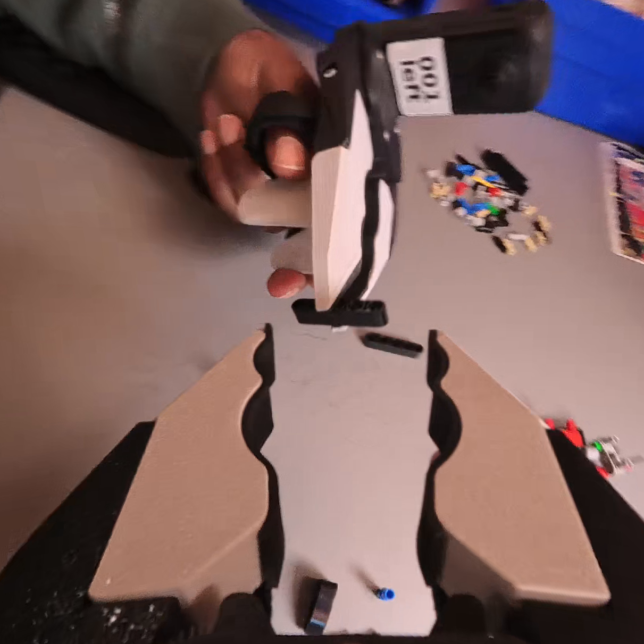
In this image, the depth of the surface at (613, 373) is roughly 30.3 cm.
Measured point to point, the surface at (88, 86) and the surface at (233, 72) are 14.3 cm apart.
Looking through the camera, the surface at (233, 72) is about 24.1 cm away.
